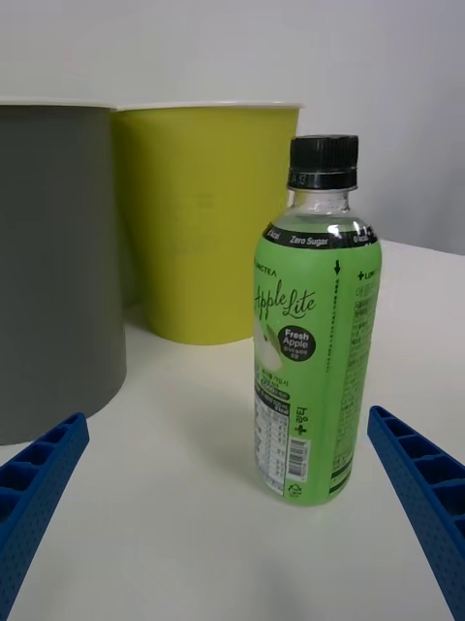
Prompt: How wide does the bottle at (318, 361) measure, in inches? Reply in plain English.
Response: Maybe 2.4 inches.

